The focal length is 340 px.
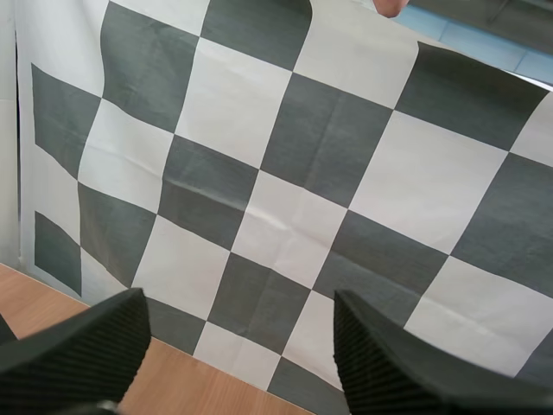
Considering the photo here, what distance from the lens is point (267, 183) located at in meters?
0.542

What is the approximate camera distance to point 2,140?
65.7cm

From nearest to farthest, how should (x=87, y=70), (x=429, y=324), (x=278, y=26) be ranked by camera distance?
(x=278, y=26) < (x=429, y=324) < (x=87, y=70)

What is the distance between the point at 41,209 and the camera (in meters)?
0.711

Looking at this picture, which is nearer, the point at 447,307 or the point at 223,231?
the point at 447,307

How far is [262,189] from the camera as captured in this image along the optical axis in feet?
1.796

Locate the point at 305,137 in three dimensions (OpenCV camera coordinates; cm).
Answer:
(4.0, -11.0, 50.1)

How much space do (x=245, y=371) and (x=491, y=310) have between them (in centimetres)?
43.3

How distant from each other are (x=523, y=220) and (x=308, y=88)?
13.46 inches

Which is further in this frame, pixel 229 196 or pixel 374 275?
pixel 229 196

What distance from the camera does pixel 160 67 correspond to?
0.529 meters

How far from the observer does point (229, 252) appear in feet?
1.935

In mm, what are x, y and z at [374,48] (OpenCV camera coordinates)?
(128, -217, 445)

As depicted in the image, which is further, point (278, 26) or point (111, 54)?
point (111, 54)

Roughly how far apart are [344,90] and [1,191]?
0.733m

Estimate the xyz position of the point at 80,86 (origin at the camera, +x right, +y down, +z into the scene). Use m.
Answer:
(-0.341, -0.215, 0.572)

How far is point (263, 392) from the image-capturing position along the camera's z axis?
628 millimetres

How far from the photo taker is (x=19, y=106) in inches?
25.18

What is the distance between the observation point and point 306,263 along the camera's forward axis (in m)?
0.558

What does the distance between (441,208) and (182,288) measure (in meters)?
0.463

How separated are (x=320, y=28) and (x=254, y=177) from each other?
0.775ft

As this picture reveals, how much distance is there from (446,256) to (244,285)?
33.2cm

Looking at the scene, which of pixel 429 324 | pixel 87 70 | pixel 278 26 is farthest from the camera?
pixel 87 70
